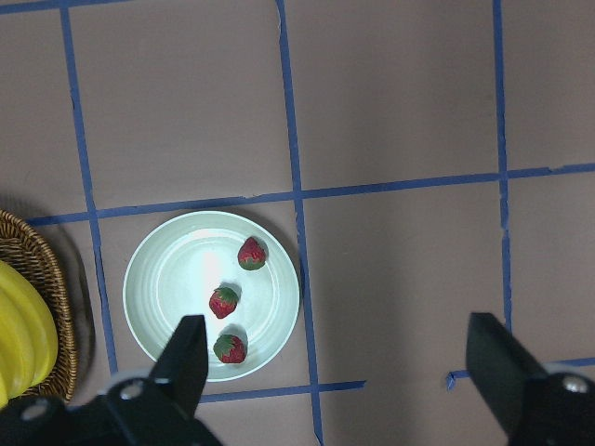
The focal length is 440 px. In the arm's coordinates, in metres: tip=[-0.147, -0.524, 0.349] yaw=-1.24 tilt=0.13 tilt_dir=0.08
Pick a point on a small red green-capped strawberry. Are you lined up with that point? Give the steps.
Small red green-capped strawberry: at (230, 350)
Where the gripper would land: (312, 231)
Gap right in the image: about -0.095 m
Gap up in the image: about -0.131 m
Image right, in the arm's axes = (cos(yaw), sin(yaw)) = (cos(-1.24), sin(-1.24)) = (0.325, -0.946)
Image up, in the arm's axes = (-sin(yaw), cos(yaw)) = (0.946, 0.325)
Move = gap right * image right + gap up * image up = -0.095 * (0.325, -0.946) + (-0.131) * (0.946, 0.325) = (-0.155, 0.047) m
New position = tip + move = (-0.147, -0.524) + (-0.155, 0.047) = (-0.302, -0.477) m
Distance to move = sqrt((-0.155)^2 + 0.047^2) = 0.162 m
Lined up (within 0.02 m)? 0.162 >= 0.02, so no
